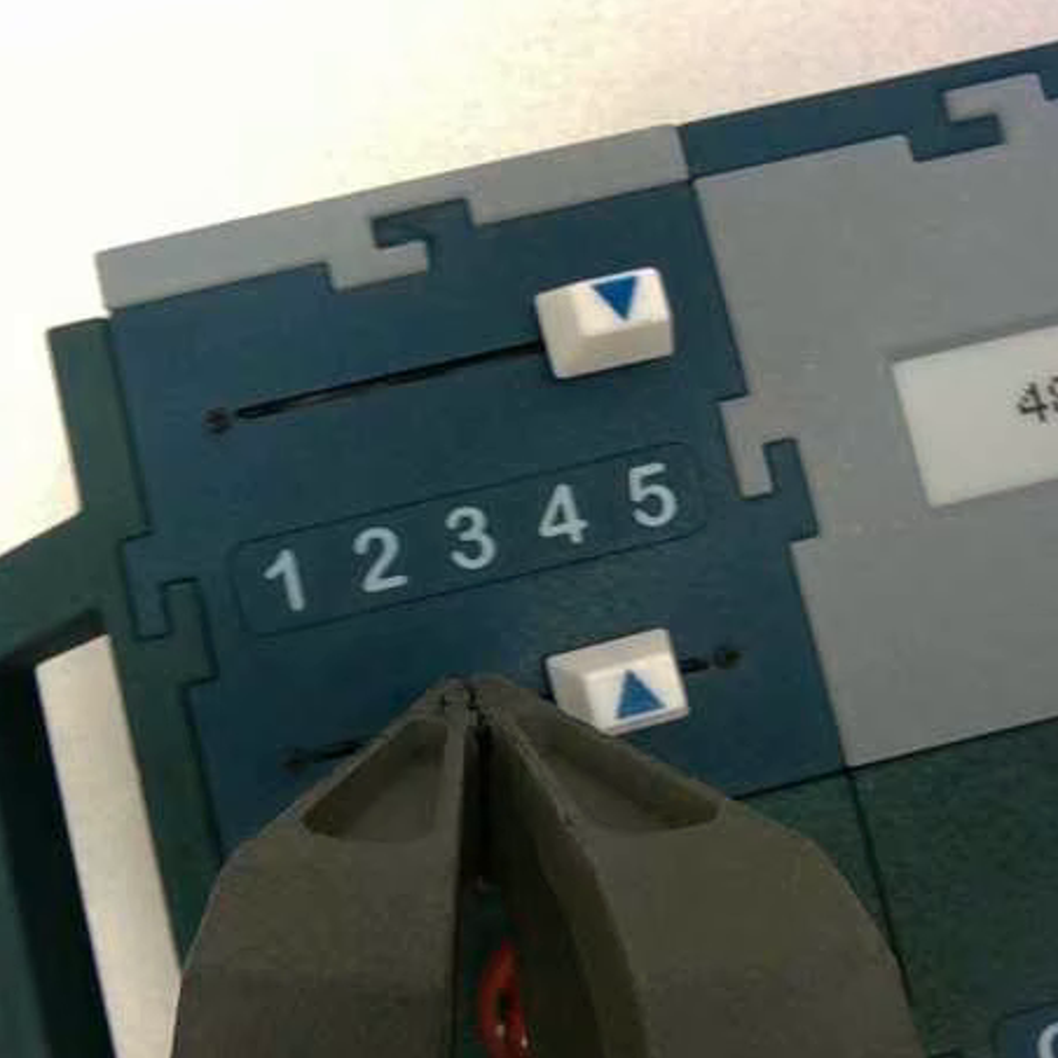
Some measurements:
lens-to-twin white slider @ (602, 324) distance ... 151 millimetres
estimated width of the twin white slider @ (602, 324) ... 19 millimetres
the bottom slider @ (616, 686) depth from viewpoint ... 147 millimetres
